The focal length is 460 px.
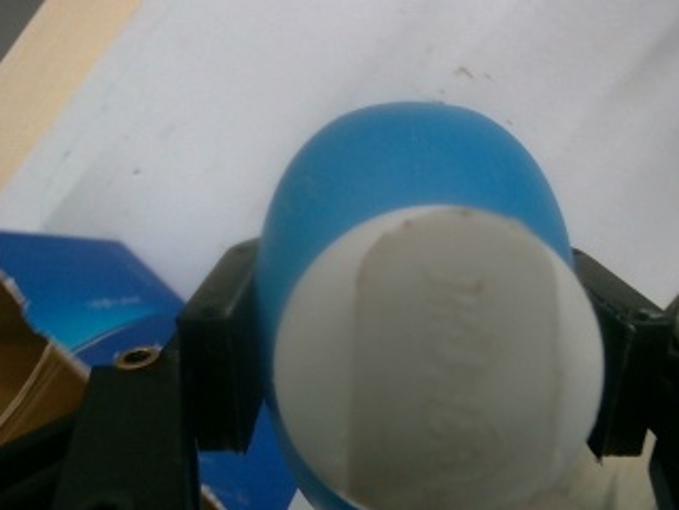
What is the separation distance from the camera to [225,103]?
399mm

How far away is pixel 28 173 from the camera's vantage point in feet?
1.396

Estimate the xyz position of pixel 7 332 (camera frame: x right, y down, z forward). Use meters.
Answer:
(-0.256, 0.060, 0.363)

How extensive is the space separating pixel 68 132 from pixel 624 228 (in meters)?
0.480

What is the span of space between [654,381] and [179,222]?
1.261ft

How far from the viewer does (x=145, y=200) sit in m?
0.409

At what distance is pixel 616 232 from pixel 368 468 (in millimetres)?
362

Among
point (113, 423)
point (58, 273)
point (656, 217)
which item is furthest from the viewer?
point (656, 217)

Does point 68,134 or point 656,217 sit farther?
point 68,134

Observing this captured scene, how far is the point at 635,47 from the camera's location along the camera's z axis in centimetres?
35.1

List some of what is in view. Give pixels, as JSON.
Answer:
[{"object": "bottle", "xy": [416, 200]}]

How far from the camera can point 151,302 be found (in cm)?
35.7

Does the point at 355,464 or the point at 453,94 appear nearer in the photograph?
the point at 355,464

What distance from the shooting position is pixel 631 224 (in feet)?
1.154

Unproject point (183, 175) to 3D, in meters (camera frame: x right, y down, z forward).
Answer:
(-0.135, -0.069, 0.404)

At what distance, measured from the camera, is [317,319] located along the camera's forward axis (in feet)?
0.216

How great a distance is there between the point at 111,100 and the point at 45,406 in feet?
0.883

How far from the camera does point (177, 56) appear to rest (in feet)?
1.331
